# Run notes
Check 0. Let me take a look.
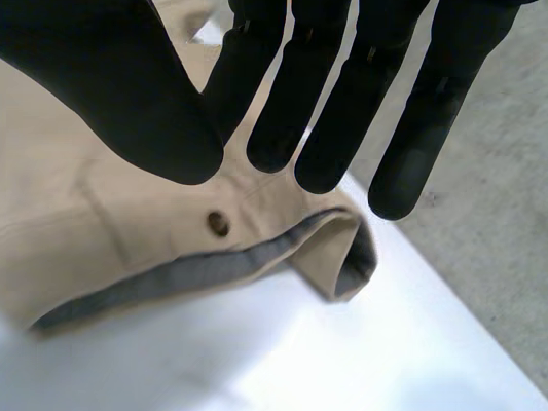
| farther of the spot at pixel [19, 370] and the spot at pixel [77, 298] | The spot at pixel [77, 298] |
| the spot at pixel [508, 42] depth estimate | 557 millimetres |
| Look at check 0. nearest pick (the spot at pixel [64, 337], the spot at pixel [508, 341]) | The spot at pixel [64, 337] |
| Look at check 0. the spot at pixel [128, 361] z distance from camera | 176 millimetres |
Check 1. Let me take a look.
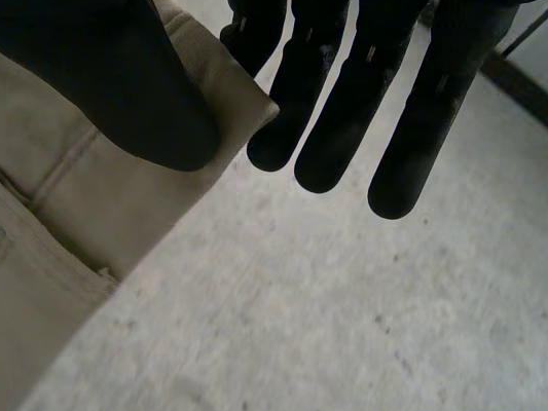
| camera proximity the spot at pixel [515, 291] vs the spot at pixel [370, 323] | The spot at pixel [370, 323] |
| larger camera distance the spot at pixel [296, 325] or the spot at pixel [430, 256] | The spot at pixel [430, 256] |
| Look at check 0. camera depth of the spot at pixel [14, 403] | 138 millimetres |
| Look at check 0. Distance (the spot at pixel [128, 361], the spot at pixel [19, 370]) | 43 millimetres |
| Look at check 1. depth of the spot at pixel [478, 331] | 724 millimetres |
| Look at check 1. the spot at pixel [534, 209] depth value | 970 millimetres |
